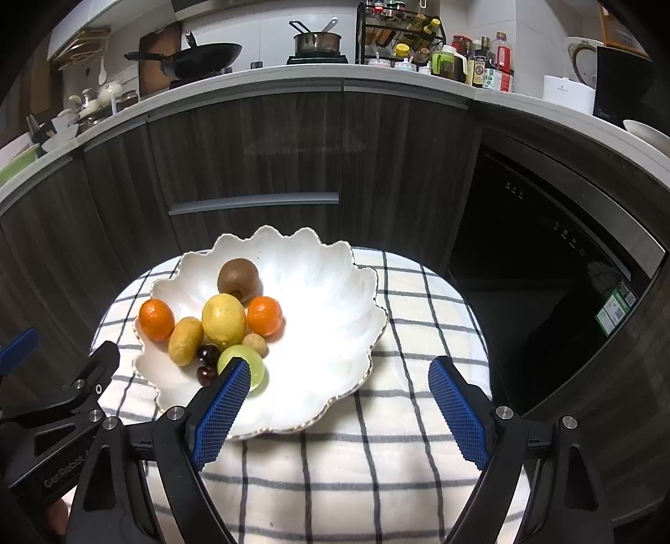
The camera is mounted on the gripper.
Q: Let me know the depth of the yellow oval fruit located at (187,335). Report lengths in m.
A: 0.232 m
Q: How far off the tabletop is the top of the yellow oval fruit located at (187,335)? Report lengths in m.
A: 0.062 m
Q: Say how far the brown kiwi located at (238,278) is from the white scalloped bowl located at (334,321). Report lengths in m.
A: 0.131 m
